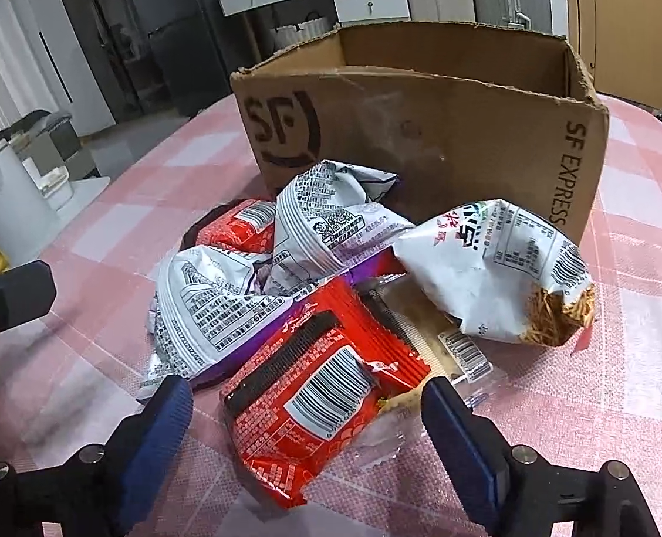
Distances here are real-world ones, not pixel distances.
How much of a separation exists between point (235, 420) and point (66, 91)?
11.924 feet

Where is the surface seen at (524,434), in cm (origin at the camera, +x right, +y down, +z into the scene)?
(8.1, 6.5, 12.0)

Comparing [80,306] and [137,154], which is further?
[137,154]

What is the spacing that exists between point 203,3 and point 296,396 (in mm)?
2244

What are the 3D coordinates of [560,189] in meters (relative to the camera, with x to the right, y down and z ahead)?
(0.098, -0.035, 0.128)

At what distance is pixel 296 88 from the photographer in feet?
0.55

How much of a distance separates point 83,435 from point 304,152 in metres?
0.20

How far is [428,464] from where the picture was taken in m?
0.12

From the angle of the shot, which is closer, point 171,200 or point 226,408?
point 226,408

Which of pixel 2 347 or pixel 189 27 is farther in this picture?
pixel 189 27

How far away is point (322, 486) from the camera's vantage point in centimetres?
12.1

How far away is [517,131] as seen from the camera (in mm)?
123

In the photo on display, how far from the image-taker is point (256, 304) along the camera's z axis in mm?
150

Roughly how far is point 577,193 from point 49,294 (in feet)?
0.68

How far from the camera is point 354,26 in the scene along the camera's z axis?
261mm

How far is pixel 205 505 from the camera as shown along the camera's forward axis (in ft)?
0.39

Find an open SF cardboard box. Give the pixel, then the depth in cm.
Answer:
(436, 119), 14.1 cm

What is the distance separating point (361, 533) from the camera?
0.10m

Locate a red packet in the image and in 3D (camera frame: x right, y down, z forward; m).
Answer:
(318, 395), at (-0.004, 0.041, 0.110)
